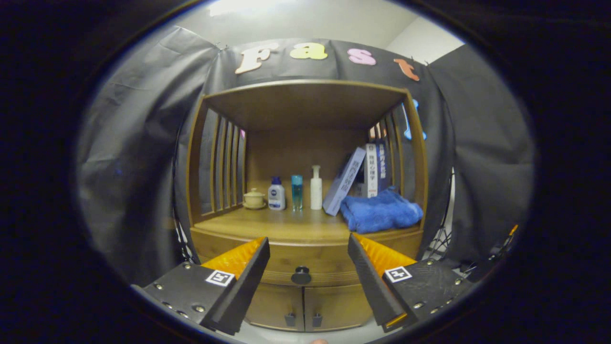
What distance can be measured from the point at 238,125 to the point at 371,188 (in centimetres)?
54.0

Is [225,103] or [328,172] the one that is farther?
[328,172]

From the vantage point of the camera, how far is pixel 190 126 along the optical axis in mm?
573

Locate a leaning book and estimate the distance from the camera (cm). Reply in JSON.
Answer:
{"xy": [342, 181], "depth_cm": 45.8}

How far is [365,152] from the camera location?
45.9cm

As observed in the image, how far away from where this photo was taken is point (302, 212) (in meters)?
0.516

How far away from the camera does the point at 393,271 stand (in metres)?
0.065

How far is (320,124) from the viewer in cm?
57.0

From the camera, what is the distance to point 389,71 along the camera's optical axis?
65.7cm

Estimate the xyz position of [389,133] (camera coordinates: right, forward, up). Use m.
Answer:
(0.251, 0.423, 0.160)

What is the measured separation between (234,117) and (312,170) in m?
0.381

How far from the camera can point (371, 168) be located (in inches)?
17.85

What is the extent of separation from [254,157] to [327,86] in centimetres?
45.2

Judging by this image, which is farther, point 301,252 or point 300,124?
point 300,124

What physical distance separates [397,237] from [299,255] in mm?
198

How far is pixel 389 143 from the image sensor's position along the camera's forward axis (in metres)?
0.431

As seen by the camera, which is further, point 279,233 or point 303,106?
point 303,106

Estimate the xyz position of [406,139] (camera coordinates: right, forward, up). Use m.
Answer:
(0.499, 0.660, 0.228)

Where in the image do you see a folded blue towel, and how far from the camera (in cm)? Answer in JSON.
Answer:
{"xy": [382, 210], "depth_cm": 28.8}

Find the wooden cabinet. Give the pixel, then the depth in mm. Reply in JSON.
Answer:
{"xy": [195, 157], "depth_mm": 305}
